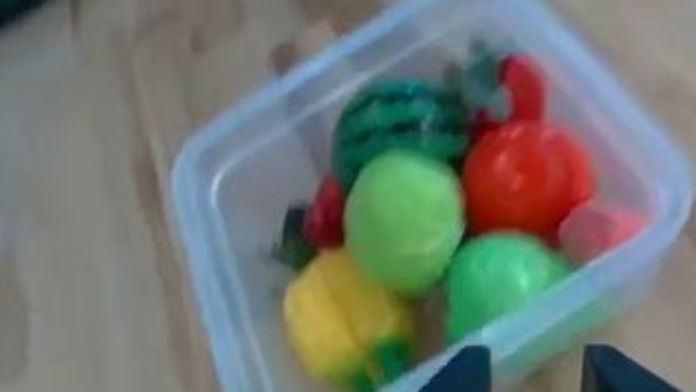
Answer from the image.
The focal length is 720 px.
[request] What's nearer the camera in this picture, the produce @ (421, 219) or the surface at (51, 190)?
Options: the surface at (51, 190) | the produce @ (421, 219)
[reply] the produce @ (421, 219)
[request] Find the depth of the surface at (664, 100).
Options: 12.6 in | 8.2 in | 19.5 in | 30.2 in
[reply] 12.6 in
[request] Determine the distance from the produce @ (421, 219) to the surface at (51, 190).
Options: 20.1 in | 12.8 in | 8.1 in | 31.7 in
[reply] 12.8 in
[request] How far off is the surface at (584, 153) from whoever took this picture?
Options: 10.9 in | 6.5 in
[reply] 10.9 in
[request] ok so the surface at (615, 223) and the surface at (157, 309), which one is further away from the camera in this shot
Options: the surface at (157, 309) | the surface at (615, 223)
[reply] the surface at (157, 309)
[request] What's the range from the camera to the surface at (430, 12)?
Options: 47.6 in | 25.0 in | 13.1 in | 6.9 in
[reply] 13.1 in
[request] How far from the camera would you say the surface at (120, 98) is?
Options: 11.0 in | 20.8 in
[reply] 20.8 in
